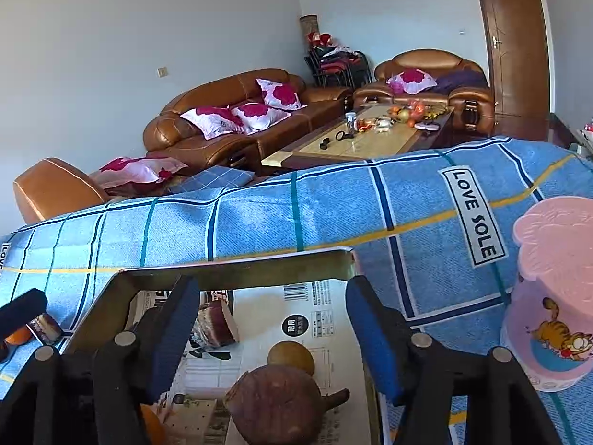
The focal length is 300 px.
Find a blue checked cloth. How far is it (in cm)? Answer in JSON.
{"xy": [218, 175], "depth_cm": 145.0}
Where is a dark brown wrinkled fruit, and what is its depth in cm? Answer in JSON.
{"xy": [276, 406], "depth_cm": 10.6}
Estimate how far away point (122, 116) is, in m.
2.202
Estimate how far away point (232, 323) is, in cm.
19.6
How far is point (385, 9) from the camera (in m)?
3.060
